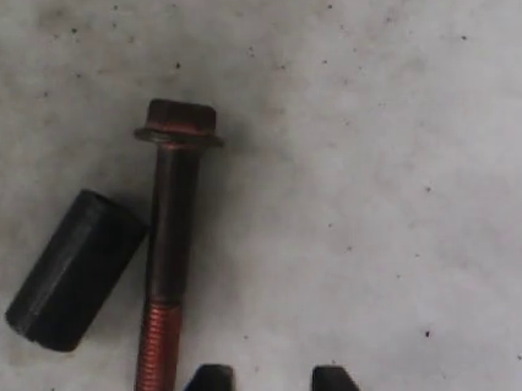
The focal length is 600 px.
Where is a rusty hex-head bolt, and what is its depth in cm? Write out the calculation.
Pixel: (181, 129)
Opposite edges: (178, 102), (178, 356)
Size in pixels = 356 − 102 = 254 px
Physical size ≈ 6.1 cm
Depth = focal length × physical size / size in pixels = 600 × 6.1 / 254 = 14.4 cm
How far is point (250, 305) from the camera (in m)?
0.154
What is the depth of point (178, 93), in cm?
14.6
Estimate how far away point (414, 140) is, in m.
0.154
